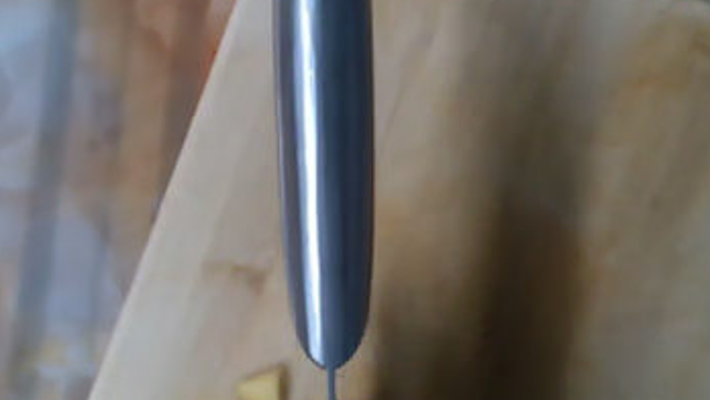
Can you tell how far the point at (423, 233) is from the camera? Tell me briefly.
Estimated at 29.3 centimetres.

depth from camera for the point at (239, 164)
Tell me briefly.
28.7 centimetres, roughly.

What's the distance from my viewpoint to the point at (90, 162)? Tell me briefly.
That's 30.3 centimetres.

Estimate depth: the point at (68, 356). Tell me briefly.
Depth: 30.6 centimetres.

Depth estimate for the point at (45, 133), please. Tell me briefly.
Maybe 30.1 centimetres.

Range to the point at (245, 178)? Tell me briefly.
The depth is 28.8 centimetres.

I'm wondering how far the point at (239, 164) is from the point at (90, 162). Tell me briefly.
Just about 5.3 centimetres.

